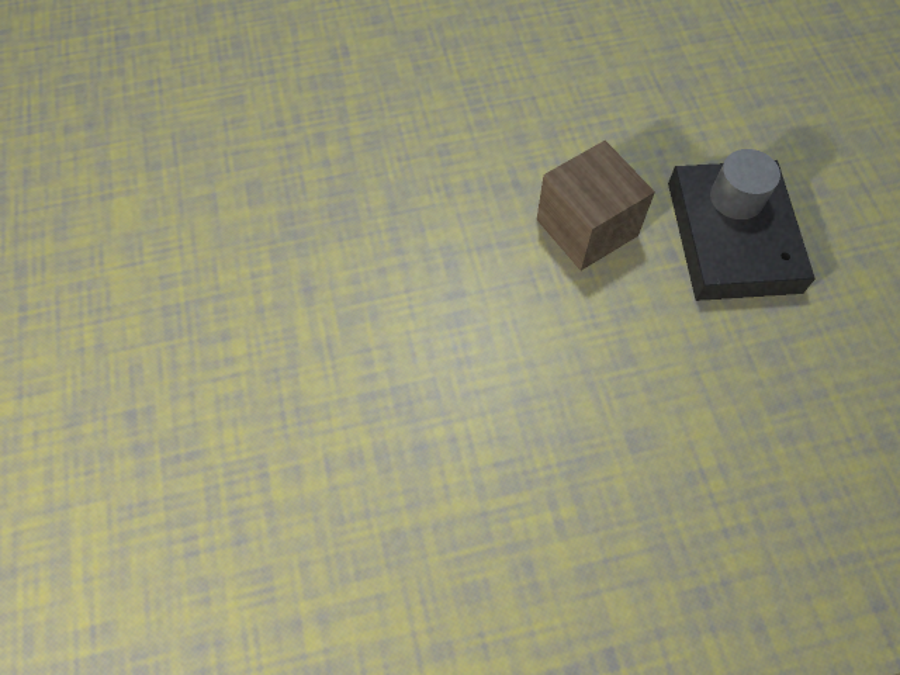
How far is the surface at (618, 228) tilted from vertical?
around 0 deg
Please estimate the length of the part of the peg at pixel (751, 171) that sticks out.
around 20 millimeters
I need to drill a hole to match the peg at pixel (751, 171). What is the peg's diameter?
around 25 millimeters
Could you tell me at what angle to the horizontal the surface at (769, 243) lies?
around 0 deg
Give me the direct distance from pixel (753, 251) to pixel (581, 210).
around 83 millimeters
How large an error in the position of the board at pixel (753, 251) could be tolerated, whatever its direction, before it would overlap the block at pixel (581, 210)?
around 20 millimeters
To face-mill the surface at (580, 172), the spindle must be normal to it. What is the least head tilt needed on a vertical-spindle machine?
around 0 deg
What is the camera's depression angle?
around 64 deg
